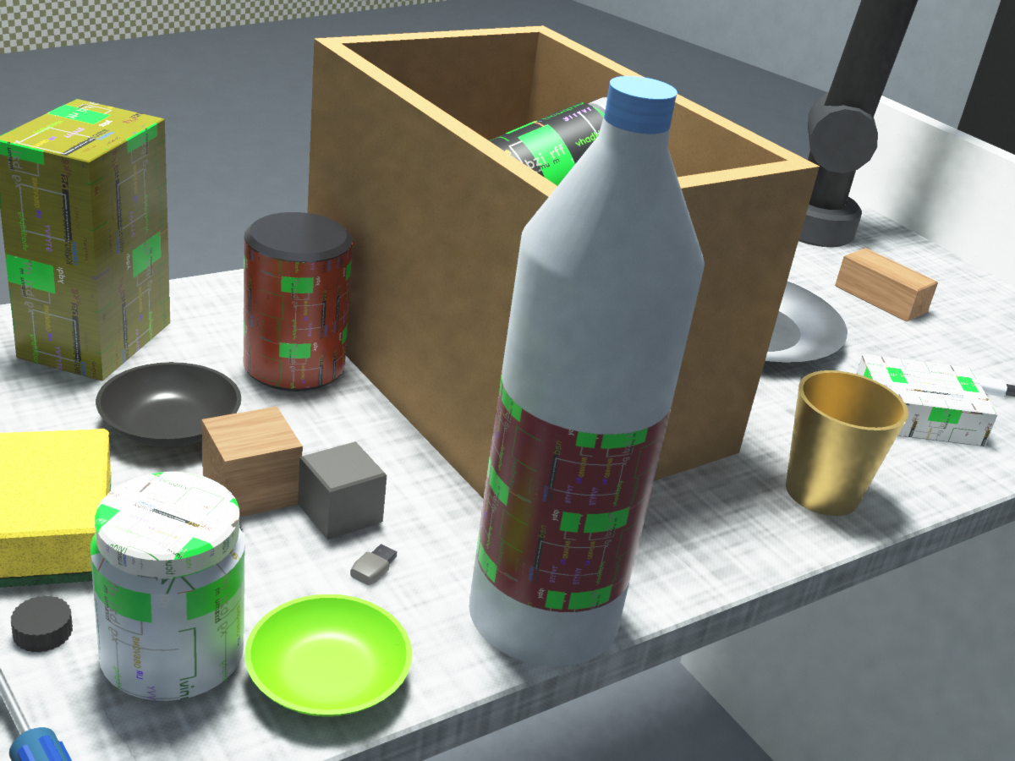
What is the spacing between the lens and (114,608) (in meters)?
0.555

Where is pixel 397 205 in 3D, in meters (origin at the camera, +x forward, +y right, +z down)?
(0.776, -0.072, -0.116)

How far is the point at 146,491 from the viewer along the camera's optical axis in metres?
0.575

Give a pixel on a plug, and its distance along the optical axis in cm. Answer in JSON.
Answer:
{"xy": [373, 565], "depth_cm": 68.2}

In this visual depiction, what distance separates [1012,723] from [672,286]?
0.966 metres

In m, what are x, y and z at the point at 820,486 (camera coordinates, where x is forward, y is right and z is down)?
(0.782, 0.209, 0.071)

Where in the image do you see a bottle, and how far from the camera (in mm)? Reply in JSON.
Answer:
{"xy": [586, 388], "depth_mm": 549}

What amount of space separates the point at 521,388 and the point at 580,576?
0.362 ft

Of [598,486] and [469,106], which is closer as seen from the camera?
[598,486]

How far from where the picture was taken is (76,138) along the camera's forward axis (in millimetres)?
765

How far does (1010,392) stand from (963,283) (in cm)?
22.0

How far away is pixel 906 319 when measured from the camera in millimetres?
1062

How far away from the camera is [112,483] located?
0.729 metres

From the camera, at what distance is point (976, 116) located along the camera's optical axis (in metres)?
3.662

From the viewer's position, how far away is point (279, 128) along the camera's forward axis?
11.198ft

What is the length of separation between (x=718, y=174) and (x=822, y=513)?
9.84 inches

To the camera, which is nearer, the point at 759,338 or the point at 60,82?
the point at 759,338

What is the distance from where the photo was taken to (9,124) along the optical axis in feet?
10.443

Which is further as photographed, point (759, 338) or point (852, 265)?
point (852, 265)
